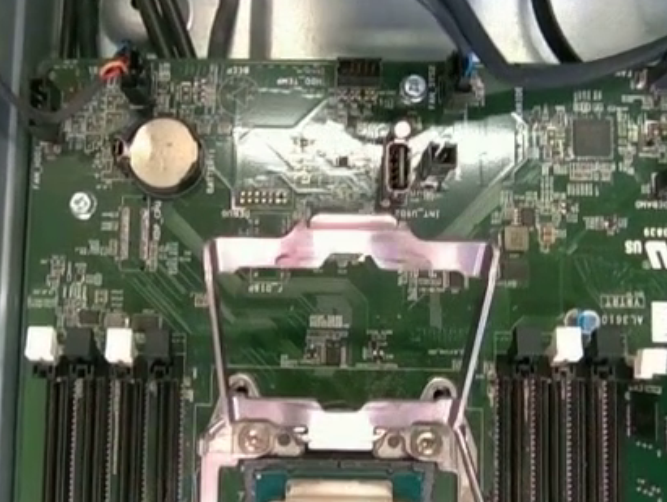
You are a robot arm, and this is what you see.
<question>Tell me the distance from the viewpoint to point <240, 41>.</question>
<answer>20.9 cm</answer>
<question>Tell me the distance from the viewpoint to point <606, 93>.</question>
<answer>19.4 cm</answer>
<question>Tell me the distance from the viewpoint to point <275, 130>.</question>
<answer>18.8 cm</answer>
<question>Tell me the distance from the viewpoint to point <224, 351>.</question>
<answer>17.4 cm</answer>
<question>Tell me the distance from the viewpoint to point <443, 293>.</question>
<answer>18.3 cm</answer>
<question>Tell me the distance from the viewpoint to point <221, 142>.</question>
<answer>18.7 cm</answer>
